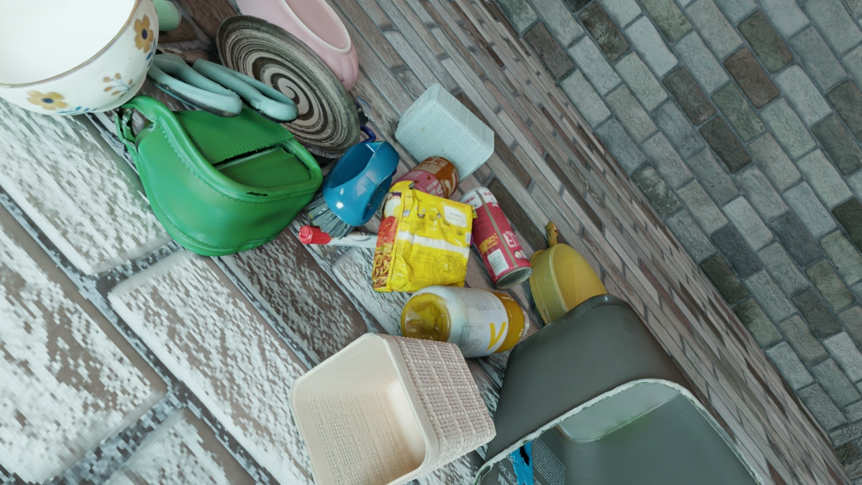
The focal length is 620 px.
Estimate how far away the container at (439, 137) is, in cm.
85.3
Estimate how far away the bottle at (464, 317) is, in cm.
61.9
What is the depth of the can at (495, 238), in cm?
82.0
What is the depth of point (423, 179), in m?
0.689
